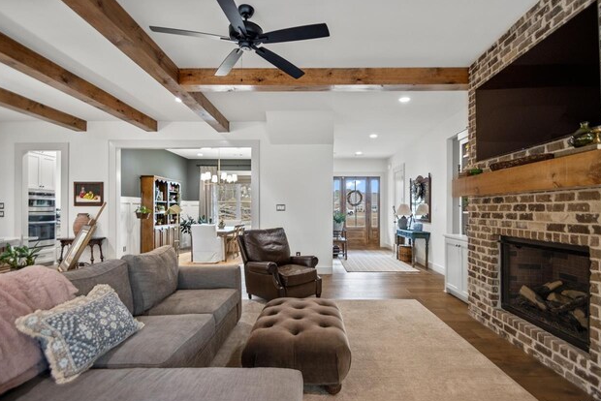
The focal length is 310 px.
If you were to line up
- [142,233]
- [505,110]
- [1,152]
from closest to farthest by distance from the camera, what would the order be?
[505,110] → [1,152] → [142,233]

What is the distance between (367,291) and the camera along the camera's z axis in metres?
4.45

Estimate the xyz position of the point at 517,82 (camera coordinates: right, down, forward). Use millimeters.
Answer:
(1876, -1019, 2664)

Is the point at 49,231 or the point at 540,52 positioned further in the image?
the point at 49,231

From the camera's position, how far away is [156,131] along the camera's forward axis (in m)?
5.74

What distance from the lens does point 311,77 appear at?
3526mm

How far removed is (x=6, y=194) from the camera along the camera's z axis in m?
5.73

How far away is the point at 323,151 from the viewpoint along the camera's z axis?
223 inches

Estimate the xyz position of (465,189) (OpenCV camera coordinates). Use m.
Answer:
(1.70, -0.11, 3.17)

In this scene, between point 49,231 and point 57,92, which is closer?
point 57,92

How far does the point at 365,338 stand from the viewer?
2814 mm

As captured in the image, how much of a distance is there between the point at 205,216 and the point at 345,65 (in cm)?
726

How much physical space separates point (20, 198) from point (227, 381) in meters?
6.52

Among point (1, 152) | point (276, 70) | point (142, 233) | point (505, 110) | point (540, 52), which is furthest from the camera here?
point (142, 233)

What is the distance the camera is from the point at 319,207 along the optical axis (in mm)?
5663

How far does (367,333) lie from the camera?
292 cm

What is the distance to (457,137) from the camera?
5.05 meters

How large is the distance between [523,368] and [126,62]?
463 centimetres

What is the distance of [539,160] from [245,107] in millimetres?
3919

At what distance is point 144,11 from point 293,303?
2676 mm

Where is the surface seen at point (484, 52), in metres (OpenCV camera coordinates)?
(1.89, -1.52, 3.17)

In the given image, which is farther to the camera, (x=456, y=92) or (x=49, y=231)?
(x=49, y=231)

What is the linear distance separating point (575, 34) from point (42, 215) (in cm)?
822
